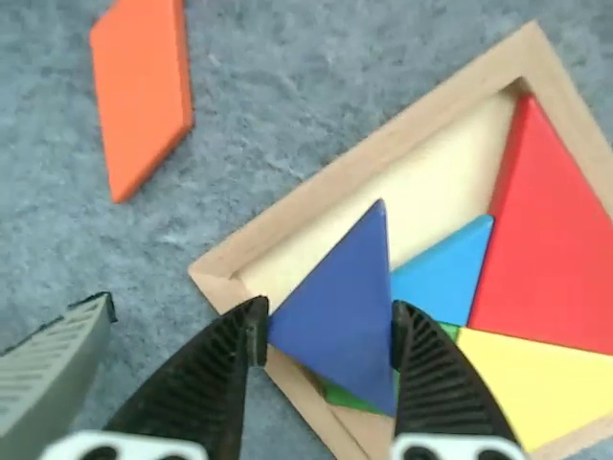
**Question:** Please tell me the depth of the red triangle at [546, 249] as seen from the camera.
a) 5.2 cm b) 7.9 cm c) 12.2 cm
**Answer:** c) 12.2 cm

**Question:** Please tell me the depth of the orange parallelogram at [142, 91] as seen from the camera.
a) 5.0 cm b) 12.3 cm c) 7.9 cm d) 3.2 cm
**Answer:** b) 12.3 cm

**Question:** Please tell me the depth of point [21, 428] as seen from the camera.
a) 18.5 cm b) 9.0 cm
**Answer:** b) 9.0 cm

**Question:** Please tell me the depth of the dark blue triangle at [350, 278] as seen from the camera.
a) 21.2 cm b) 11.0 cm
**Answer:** b) 11.0 cm

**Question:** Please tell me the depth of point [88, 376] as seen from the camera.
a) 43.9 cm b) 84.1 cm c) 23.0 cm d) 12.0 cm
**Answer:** d) 12.0 cm

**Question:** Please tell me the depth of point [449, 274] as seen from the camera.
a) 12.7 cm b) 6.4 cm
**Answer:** a) 12.7 cm

